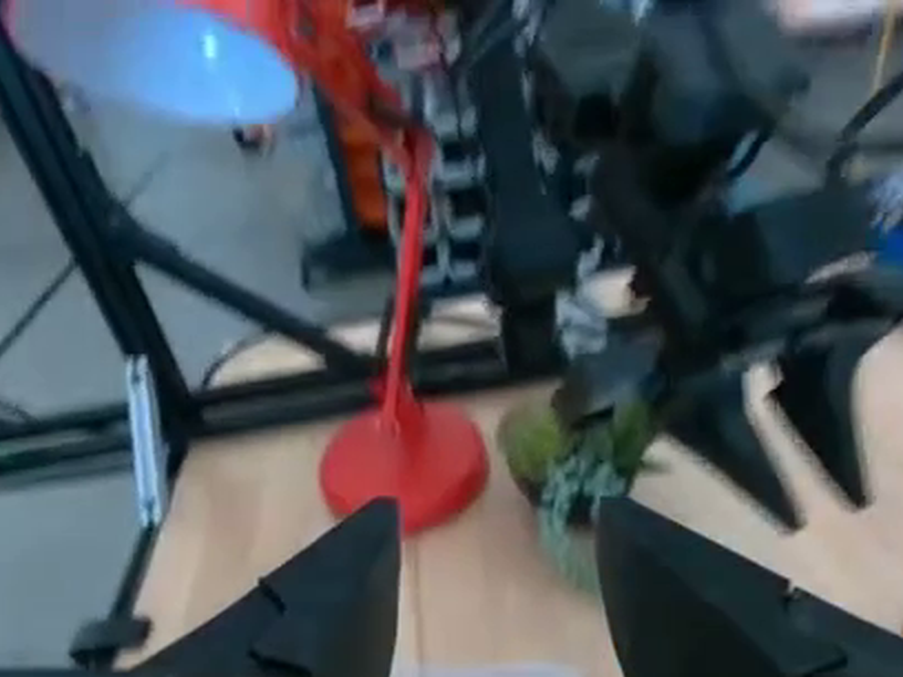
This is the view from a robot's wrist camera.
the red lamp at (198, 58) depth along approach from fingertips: 26.3 cm
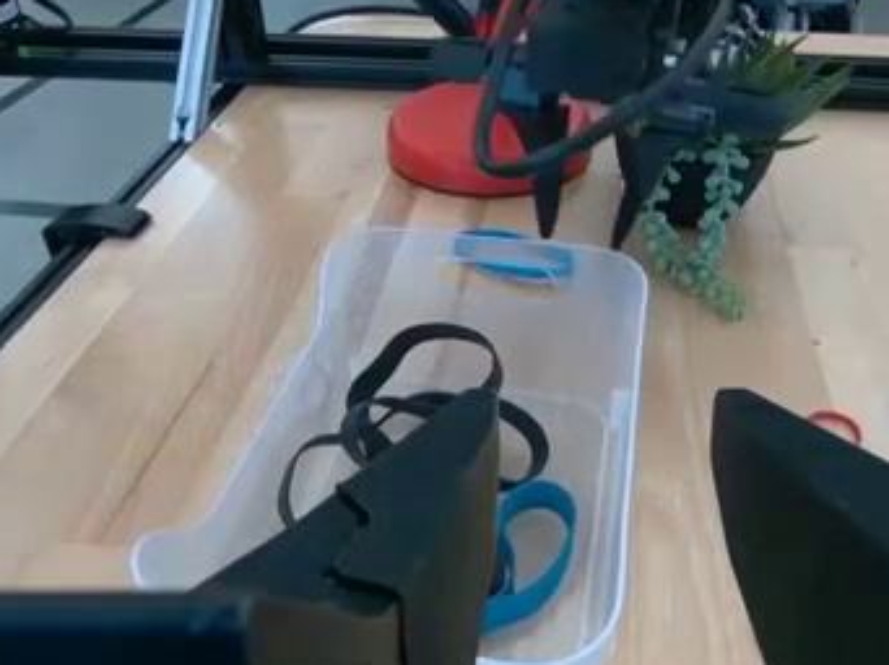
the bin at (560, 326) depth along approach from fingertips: 31.4 cm
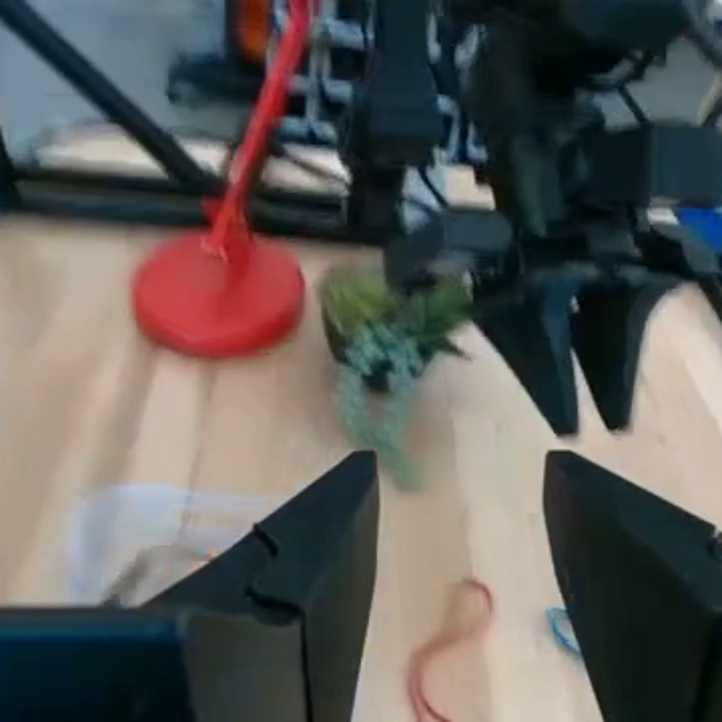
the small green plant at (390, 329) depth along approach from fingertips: 35.5 cm
